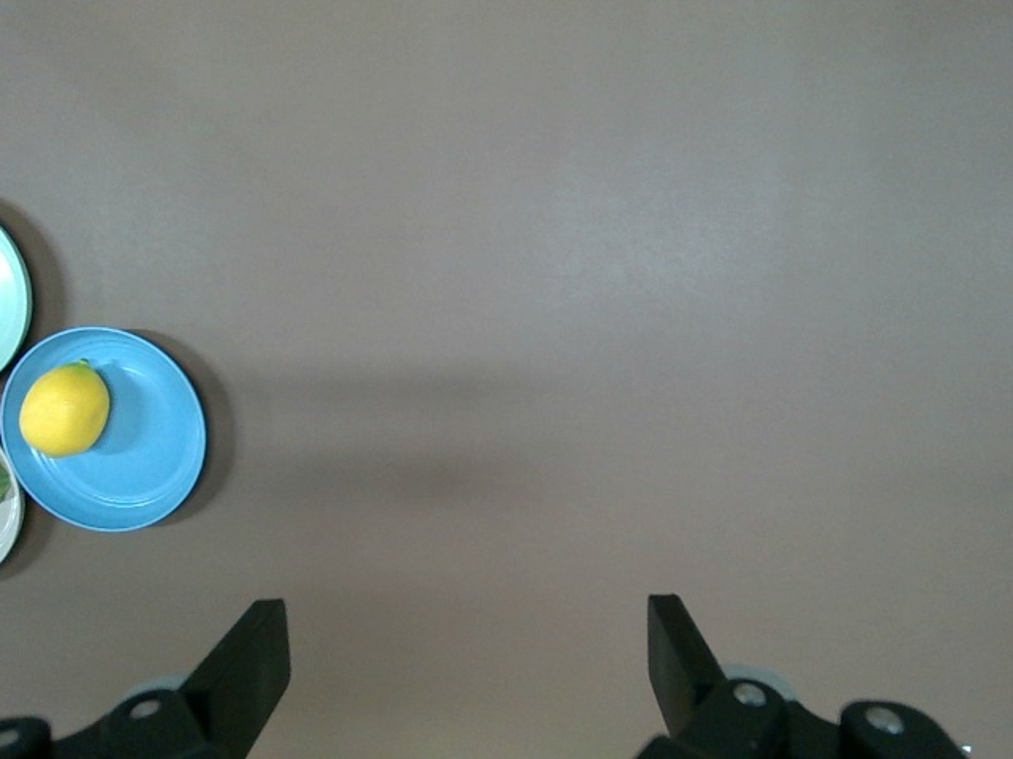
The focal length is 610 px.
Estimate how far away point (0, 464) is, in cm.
58.6
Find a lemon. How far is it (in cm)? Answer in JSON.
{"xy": [64, 408], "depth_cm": 53.5}
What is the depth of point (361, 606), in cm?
61.0
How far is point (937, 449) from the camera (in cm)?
56.5
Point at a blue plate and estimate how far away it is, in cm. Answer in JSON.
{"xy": [149, 443], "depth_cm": 58.8}
